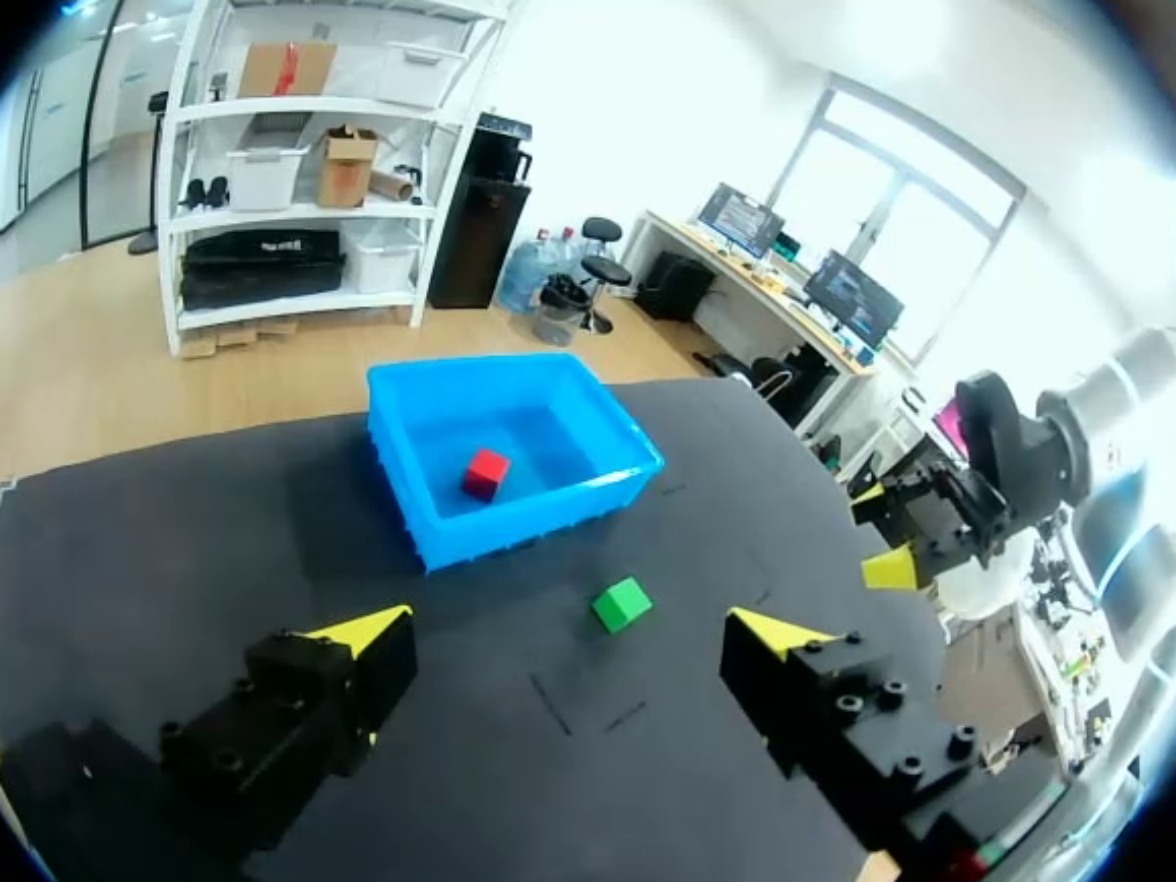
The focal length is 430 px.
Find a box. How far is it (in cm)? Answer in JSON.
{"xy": [429, 509], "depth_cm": 25.8}
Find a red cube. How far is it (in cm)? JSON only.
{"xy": [484, 474], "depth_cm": 34.6}
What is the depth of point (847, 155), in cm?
226.7
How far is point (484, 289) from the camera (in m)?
2.00
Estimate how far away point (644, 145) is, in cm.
203.6
